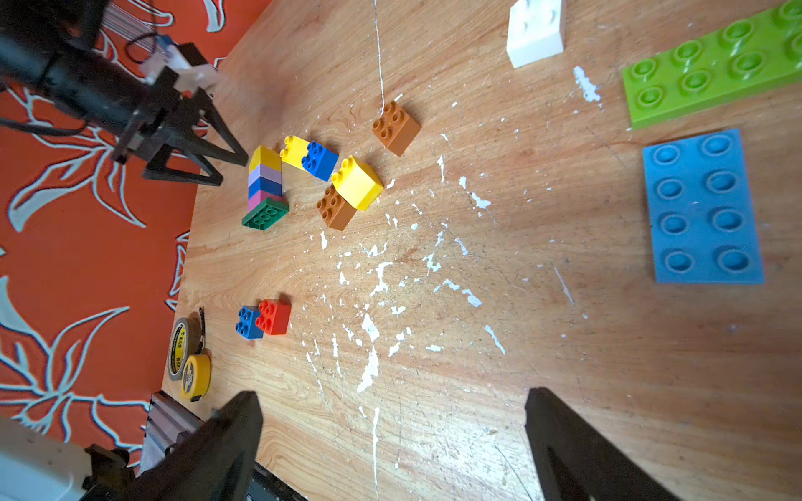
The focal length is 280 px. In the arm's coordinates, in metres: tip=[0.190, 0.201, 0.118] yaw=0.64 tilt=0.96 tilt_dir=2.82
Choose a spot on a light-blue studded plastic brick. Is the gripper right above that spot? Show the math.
Light-blue studded plastic brick: at (706, 249)
Where the gripper would land: (502, 370)
Offset right in the image ≈ 0.097 m
Offset up in the image ≈ 0.055 m
Image right, in the arm's axes = (cos(yaw), sin(yaw)) = (cos(0.64), sin(0.64)) = (0.802, 0.597)
Image up, in the arm's axes = (-sin(yaw), cos(yaw)) = (-0.597, 0.802)
Move = offset right × image right + offset up × image up = 0.097 × (0.802, 0.597) + 0.055 × (-0.597, 0.802) = (0.045, 0.102) m
Goal = tip + move = (0.190, 0.201) + (0.045, 0.102) = (0.235, 0.303) m
Length of the move = √(0.045² + 0.102²) = 0.111 m
Lined up (within 0.02 m)? 0.111 ≥ 0.02, so no
